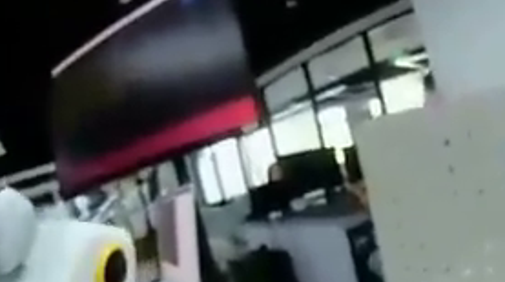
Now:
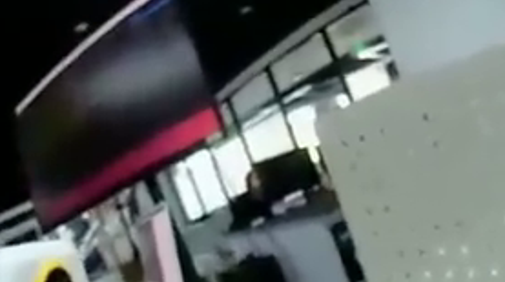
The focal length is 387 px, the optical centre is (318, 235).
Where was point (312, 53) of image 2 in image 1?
[351, 55]
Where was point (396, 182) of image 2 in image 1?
[432, 197]
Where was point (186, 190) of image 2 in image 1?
[208, 173]
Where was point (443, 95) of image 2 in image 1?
[491, 118]
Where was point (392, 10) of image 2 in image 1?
[437, 22]
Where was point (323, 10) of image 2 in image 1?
[368, 13]
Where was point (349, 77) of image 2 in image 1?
[384, 83]
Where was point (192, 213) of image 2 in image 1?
[210, 197]
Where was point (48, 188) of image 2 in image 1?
[73, 154]
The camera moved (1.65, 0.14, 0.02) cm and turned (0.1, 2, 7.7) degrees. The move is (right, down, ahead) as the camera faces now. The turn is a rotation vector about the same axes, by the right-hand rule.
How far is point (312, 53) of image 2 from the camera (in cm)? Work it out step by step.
In image 1: (351, 55)
Lens distortion: too large to triangulate
Depth ≈ 403.5 cm
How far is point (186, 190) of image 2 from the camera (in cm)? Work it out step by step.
In image 1: (208, 173)
Lens distortion: too large to triangulate
Depth ≈ 519.8 cm
